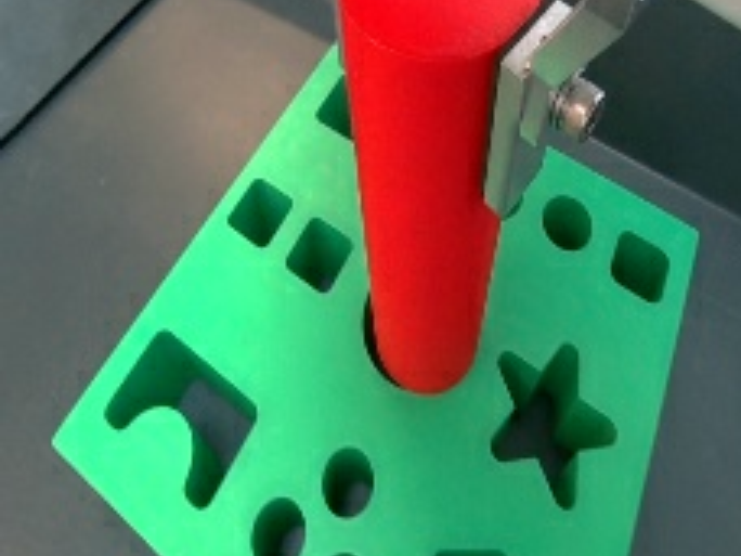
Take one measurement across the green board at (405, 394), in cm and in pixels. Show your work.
Physical size ≈ 22.9 cm
Opposite edges: (163, 286), (638, 499)
Apparent size = sqrt((638 - 163)^2 + (499 - 286)^2) = 521 px
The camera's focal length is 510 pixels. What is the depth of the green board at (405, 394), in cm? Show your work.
Depth = focal length * physical size / apparent size = 510 * 22.9 / 521 = 22.4 cm
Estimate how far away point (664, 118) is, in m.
0.323
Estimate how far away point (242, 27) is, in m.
0.402
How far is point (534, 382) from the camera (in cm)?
24.3
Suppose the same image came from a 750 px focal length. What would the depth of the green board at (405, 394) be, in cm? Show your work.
Depth = focal length * physical size / apparent size = 750 * 22.9 / 521 = 33.0 cm
